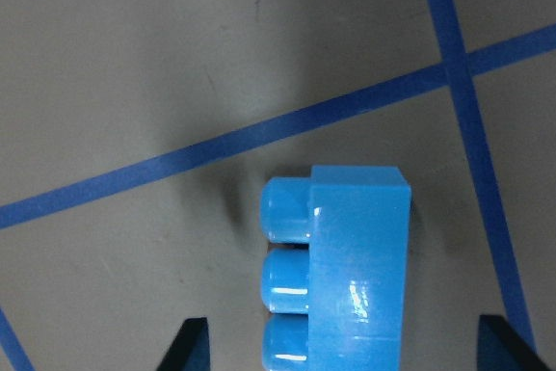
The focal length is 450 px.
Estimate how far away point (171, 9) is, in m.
0.181
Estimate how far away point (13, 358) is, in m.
0.220
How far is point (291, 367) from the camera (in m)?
0.190
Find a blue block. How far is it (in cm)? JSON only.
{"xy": [332, 293], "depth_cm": 17.9}
